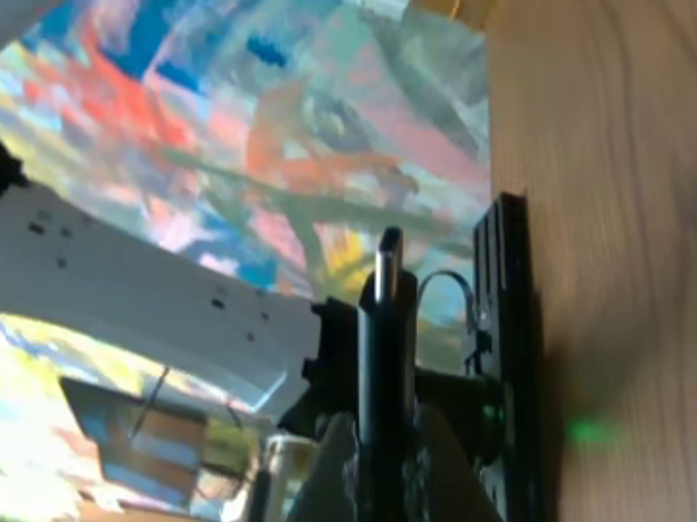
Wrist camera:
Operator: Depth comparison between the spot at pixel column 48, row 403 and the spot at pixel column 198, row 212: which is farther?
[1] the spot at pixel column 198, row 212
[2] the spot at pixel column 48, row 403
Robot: [2]
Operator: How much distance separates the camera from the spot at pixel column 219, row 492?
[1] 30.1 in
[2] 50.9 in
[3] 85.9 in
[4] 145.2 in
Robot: [3]
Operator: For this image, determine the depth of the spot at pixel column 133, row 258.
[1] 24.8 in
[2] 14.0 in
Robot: [2]
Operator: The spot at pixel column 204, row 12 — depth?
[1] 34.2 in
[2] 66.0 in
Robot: [1]
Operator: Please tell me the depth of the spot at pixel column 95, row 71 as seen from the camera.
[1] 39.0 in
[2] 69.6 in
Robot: [1]
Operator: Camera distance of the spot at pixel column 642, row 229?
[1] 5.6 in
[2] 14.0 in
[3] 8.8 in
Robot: [2]
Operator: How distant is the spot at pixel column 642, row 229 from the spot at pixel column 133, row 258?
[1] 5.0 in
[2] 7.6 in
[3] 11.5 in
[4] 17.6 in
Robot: [3]
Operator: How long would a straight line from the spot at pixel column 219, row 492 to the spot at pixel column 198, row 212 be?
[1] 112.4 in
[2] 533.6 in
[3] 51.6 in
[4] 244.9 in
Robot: [3]
